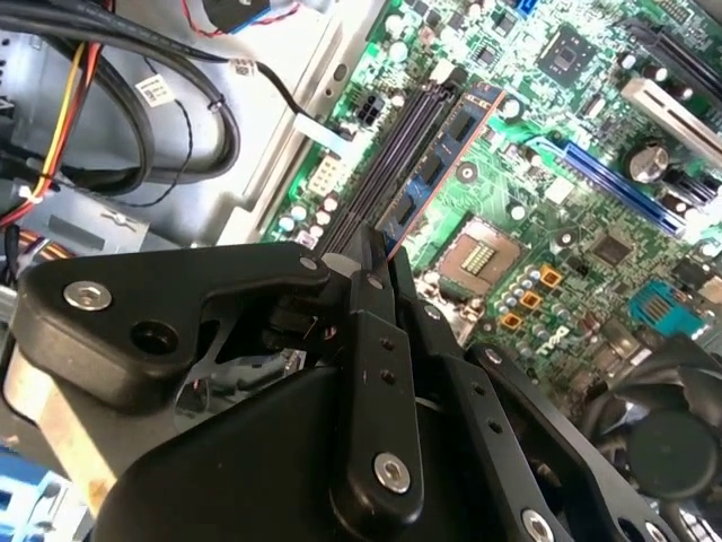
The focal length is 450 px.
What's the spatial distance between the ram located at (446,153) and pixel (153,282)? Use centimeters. My estimate is 10.7 centimeters.
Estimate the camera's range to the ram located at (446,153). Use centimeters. Somewhere near 15.1 centimeters.
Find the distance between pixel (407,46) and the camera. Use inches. Maybe 8.5 inches.
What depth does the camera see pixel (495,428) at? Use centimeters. Around 8.3 centimeters.
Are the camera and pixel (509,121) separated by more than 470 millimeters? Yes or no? no
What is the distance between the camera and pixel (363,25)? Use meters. 0.220 meters or so.
